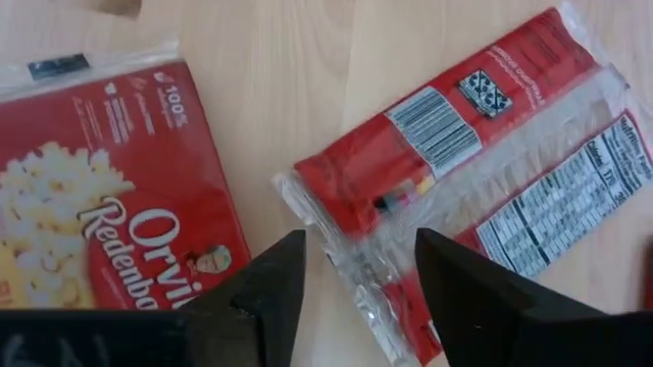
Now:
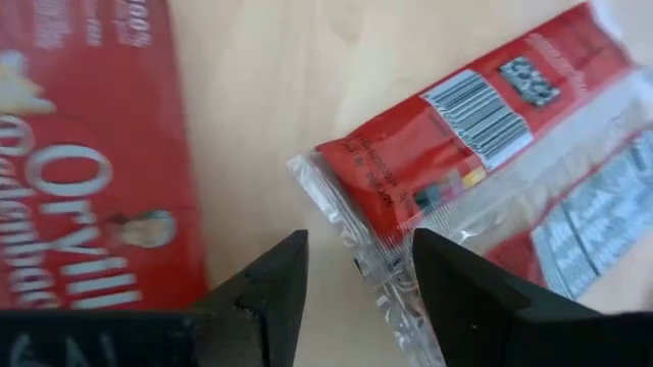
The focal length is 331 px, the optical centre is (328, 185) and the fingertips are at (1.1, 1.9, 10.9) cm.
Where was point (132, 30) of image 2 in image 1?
[174, 114]
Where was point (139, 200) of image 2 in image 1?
[201, 240]
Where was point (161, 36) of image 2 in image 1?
[195, 113]
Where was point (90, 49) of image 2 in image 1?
[150, 137]
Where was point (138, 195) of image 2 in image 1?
[200, 236]
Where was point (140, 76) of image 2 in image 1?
[186, 149]
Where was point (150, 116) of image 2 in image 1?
[198, 176]
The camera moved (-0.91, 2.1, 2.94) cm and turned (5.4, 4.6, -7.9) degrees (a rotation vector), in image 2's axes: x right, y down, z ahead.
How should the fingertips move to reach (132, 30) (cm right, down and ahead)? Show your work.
In image 1: (174, 114)
Lens distortion: small
Corrected for the turn = (174, 114) rotated by (-5.4, -4.6, 7.9) degrees = (153, 121)
Disparity in y = 121 - 30 = 91 px
Pixels from centre = 121 - 185 = -64 px
Depth = (focal length * move down - pixels from centre * move ahead) / disparity = (331 * 2.1 - (-64) * 2.94) / 91 = (695.1 - (-188.16)) / 91 = 883.26 / 91 = 9.7 cm
Right of the camera = (x - centre x) * depth / focal length = (132 - 328) * 9.7 / 331 = -5.7 cm
Down from the camera = (y - centre y) * depth / focal length = (30 - 185) * 9.7 / 331 = -4.5 cm
Offset = (right, down, depth) - fingertips = (-5.7, -4.5, 9.7) - (1.1, 1.9, 10.9) = (-6.8, -6.4, -1.2) cm
Between the fingers? no
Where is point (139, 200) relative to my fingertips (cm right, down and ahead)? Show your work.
In image 1: (201, 240)
Lens distortion: small
Corrected for the turn = (201, 240) rotated by (-5.4, -4.6, 7.9) degrees = (158, 254)
Disparity in y = 254 - 200 = 54 px
Pixels from centre = 254 - 185 = 69 px
Depth = (focal length * move down - pixels from centre * move ahead) / disparity = (331 * 2.1 - 69 * 2.94) / 54 = (695.1 - 202.86) / 54 = 492.24 / 54 = 9.1 cm
Right of the camera = (x - centre x) * depth / focal length = (139 - 328) * 9.1 / 331 = -5.2 cm
Down from the camera = (y - centre y) * depth / focal length = (200 - 185) * 9.1 / 331 = 0.4 cm
Offset = (right, down, depth) - fingertips = (-5.2, 0.4, 9.1) - (1.1, 1.9, 10.9) = (-6.3, -1.5, -1.8) cm
Between the fingers? no
